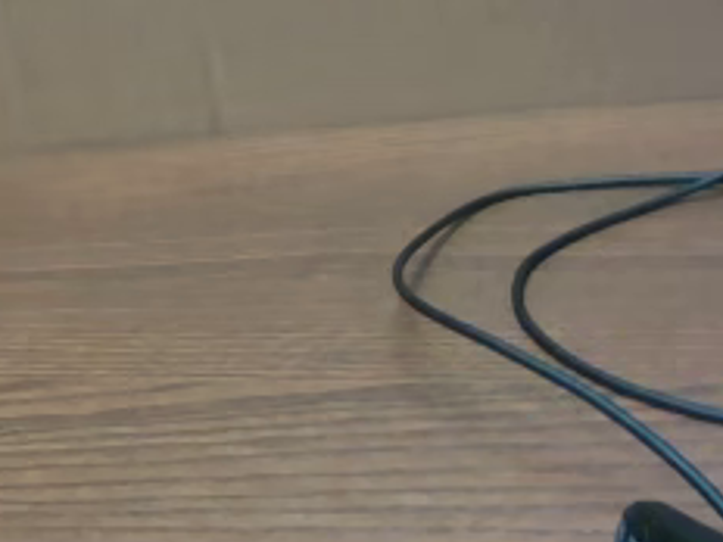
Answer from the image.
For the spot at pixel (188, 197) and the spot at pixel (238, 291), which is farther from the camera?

spot at pixel (188, 197)

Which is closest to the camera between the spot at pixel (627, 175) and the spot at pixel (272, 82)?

spot at pixel (627, 175)

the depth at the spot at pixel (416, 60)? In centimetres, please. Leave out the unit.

61.4

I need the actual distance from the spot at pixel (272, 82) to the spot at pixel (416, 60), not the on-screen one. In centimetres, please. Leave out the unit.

8.7

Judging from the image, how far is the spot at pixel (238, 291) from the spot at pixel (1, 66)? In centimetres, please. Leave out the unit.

27.4

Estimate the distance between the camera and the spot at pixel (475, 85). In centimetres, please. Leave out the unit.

61.9

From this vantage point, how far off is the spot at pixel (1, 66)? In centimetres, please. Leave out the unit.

63.3

